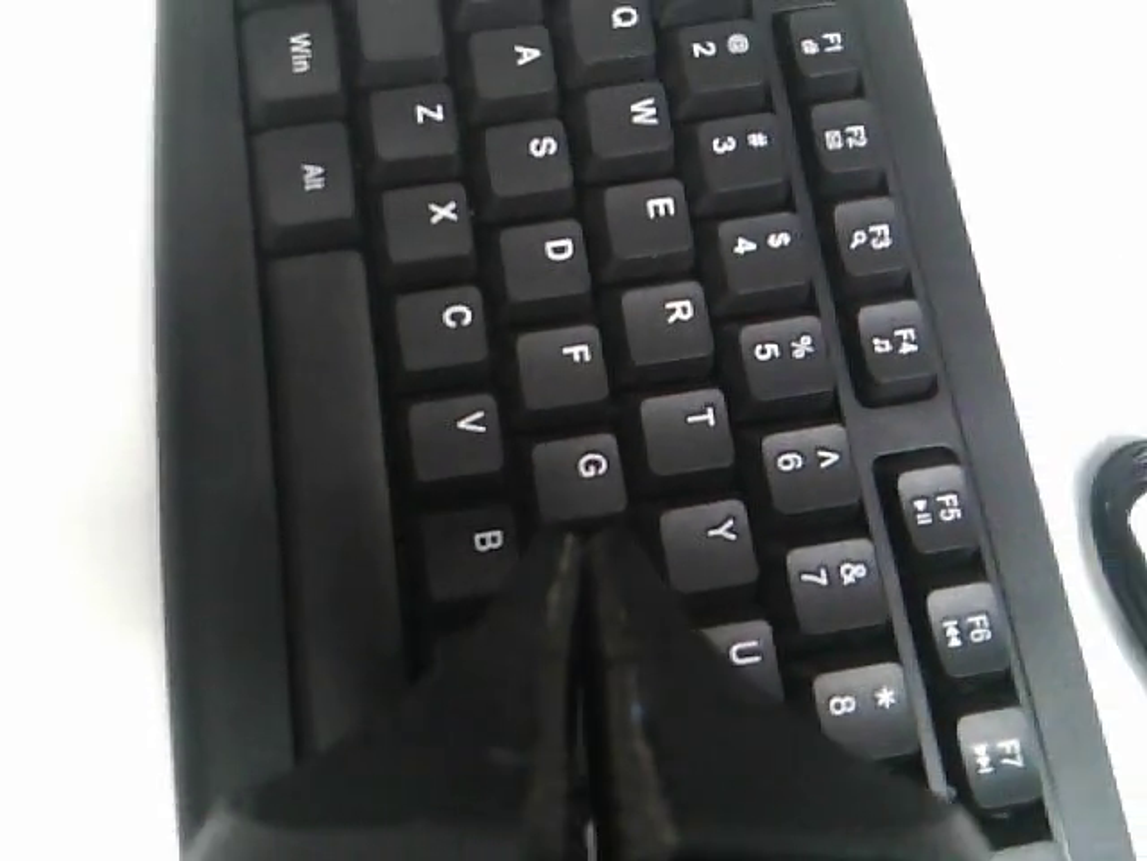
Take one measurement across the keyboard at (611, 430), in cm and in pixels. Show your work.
Real span ~ 14.5 cm
Opposite edges: (162, 430), (1018, 430)
Apparent span = 1018 - 162 = 856 px
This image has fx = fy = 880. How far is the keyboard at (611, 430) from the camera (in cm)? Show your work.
Depth = focal length * real span / apparent span = 880 * 14.5 / 856 = 14.9 cm
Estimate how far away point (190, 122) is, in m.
0.160
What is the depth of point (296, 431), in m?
0.146
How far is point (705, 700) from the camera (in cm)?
7.4
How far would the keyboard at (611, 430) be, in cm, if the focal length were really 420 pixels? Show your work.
Depth = focal length * real span / apparent span = 420 * 14.5 / 856 = 7.1 cm
